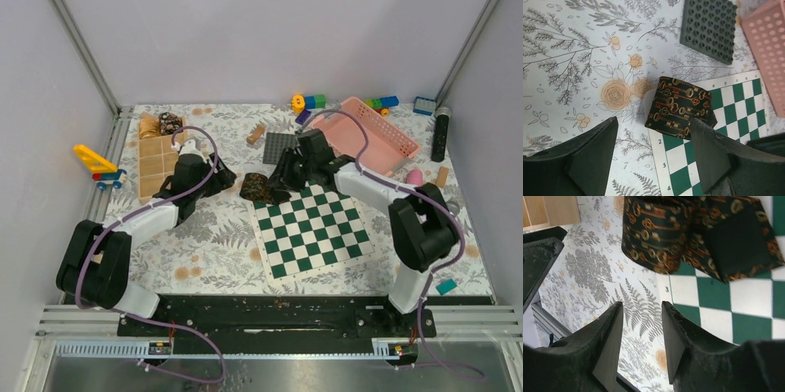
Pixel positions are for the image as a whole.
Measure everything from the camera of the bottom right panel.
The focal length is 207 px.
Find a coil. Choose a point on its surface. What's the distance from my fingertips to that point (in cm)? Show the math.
Where the fingertips would meet: pixel (642, 305), depth ≈ 14.9 cm
Coil: pixel (658, 225), depth ≈ 17.0 cm
Ahead = object depth − fingertip depth = 17.0 − 14.9 = 2.1 cm
Right of the fingertips ≈ 1.3 cm
Down from the fingertips ≈ -6.3 cm
Straight-line distance = √(ahead² + right² + down²) = √(2.1² + 1.3² + (-6.3)²) = 6.8 cm
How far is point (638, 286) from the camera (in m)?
0.30
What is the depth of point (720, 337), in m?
0.23
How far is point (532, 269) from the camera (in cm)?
18.5
